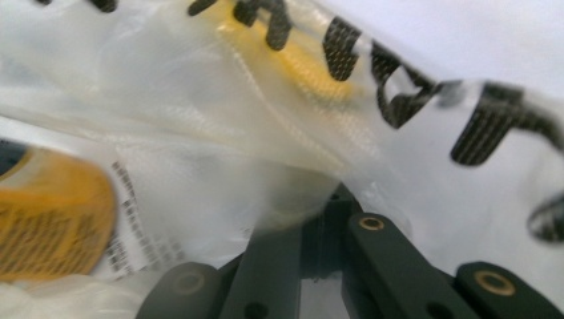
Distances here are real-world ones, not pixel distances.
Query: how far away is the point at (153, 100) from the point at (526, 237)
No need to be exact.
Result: 15 centimetres
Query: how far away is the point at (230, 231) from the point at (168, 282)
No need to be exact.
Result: 5 centimetres
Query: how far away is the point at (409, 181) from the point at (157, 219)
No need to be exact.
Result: 9 centimetres
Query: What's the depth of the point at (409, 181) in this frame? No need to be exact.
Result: 10 centimetres
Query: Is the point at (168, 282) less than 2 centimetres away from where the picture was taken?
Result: nope
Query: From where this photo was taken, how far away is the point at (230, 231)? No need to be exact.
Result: 11 centimetres
